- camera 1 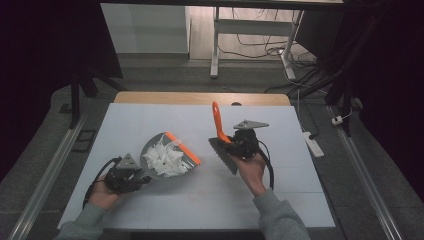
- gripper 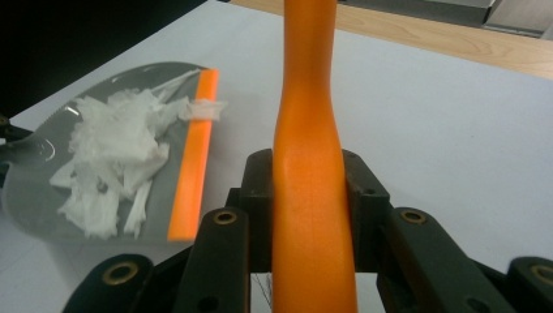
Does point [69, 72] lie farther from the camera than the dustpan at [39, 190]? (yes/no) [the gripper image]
yes

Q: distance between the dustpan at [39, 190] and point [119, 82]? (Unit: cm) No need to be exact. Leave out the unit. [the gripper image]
11

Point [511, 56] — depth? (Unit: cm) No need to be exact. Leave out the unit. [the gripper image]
31

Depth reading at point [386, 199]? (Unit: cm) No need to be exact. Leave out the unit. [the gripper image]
7

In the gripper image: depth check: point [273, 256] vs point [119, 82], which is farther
point [119, 82]

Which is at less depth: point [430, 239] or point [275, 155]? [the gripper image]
point [430, 239]

